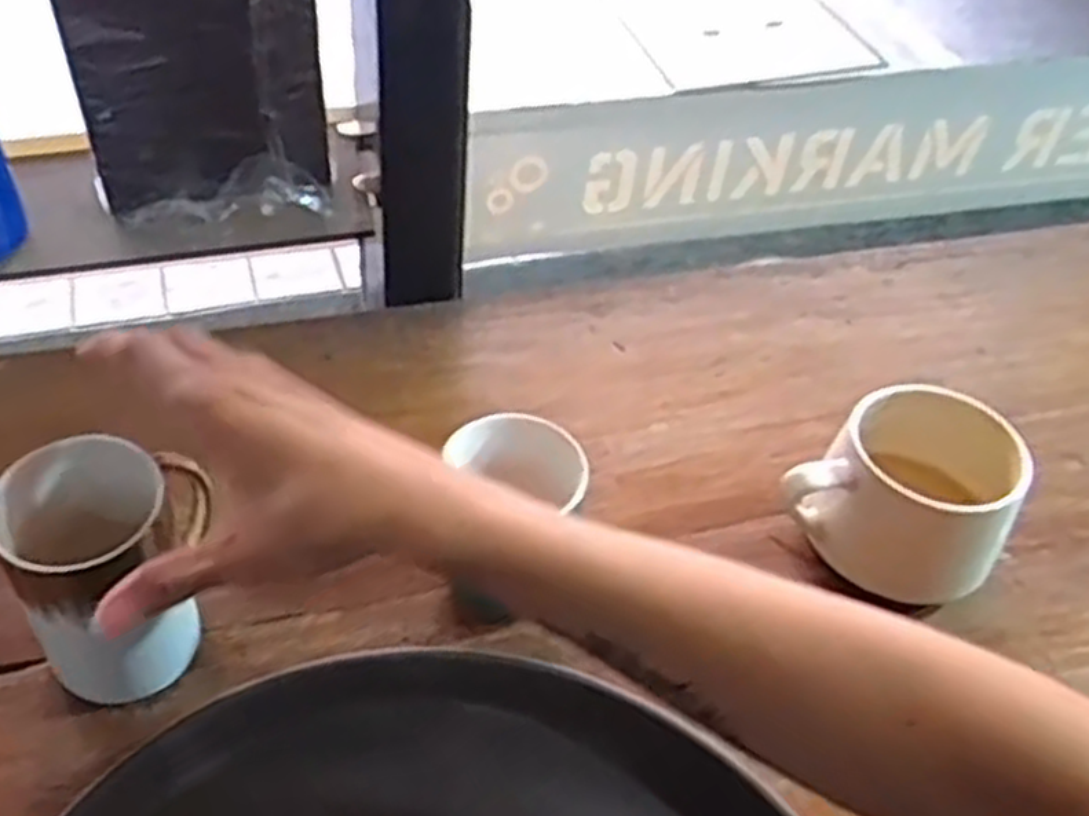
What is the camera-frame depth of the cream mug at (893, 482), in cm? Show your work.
Opposite edges: (835, 574), (1000, 414)
Physical span across the line of sight ~ 10.9 cm
Apparent span = sqrt((1000 - 835)**2 + (574 - 414)**2) = 230 px
Focal length ~ 1050 px
Depth = focal length * physical span / apparent span = 1050 * 10.9 / 230 = 49.8 cm
